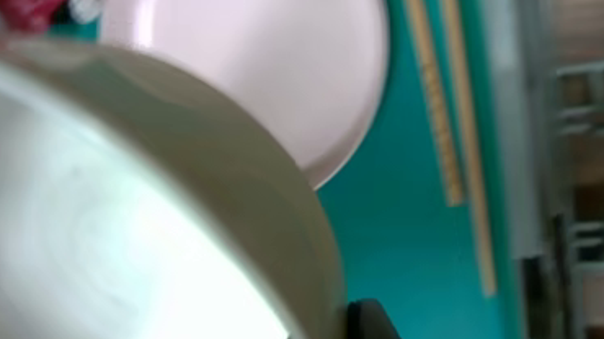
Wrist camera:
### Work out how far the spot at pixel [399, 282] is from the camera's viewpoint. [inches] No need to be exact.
12 in

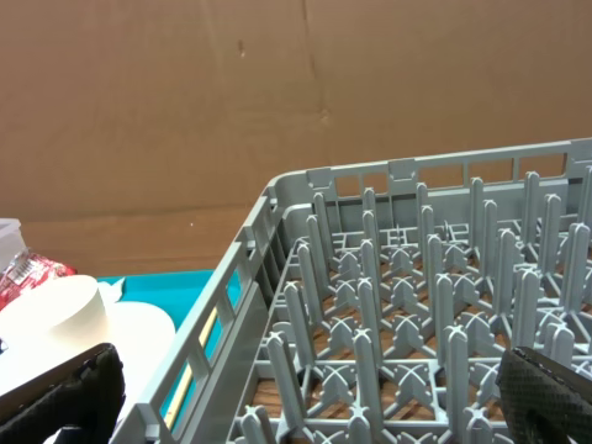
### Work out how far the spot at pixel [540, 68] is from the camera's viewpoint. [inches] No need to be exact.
19 in

